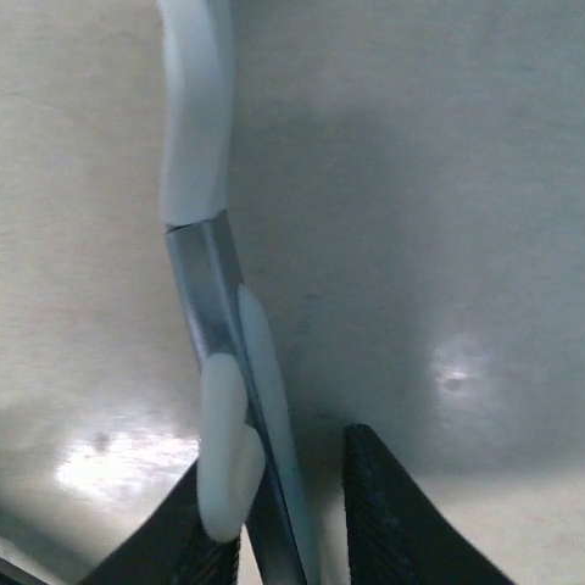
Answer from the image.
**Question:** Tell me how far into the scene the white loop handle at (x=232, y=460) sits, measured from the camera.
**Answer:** approx. 7.3 cm

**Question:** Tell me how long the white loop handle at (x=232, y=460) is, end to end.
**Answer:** approx. 2.7 cm

